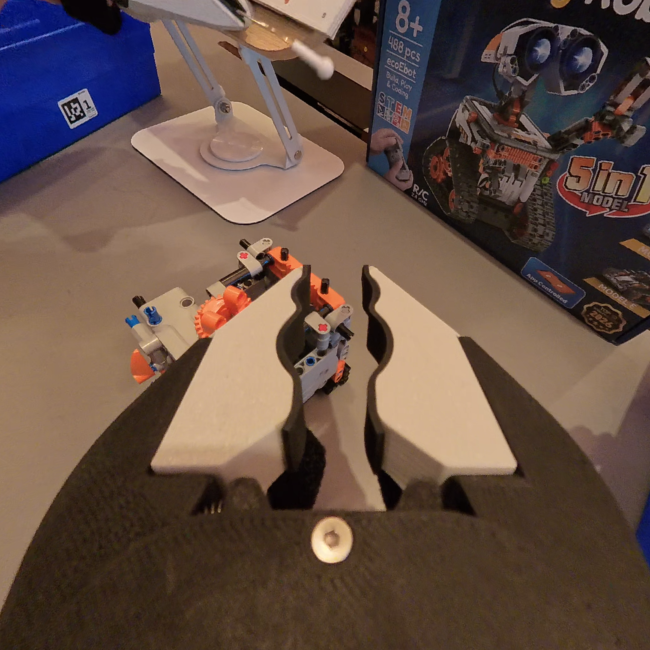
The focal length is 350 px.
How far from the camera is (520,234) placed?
0.966 feet

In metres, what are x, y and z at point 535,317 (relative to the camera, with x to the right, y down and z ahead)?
(0.187, -0.008, 0.298)

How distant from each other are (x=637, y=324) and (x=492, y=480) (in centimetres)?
29.2

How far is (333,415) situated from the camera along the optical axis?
245 millimetres

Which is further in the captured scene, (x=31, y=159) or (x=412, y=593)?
(x=31, y=159)

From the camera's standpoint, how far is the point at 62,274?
30.1 cm

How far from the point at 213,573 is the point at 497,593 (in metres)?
0.037

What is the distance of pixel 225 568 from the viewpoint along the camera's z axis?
0.162 feet

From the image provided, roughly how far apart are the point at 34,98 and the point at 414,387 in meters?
0.478

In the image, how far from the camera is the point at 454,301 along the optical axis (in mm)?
304

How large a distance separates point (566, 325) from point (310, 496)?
0.836ft

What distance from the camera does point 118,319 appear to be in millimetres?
279

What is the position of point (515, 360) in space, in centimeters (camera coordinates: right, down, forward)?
(15.4, 2.7, 27.4)

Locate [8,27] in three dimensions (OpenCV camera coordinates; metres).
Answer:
(-0.396, -0.375, 0.422)

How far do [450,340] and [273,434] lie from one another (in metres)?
0.052

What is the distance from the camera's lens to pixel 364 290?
128mm

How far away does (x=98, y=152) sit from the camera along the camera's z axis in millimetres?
397

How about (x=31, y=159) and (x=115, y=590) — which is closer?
(x=115, y=590)

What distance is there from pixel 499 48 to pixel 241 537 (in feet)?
1.037

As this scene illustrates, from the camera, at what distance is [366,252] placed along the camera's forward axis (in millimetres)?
331
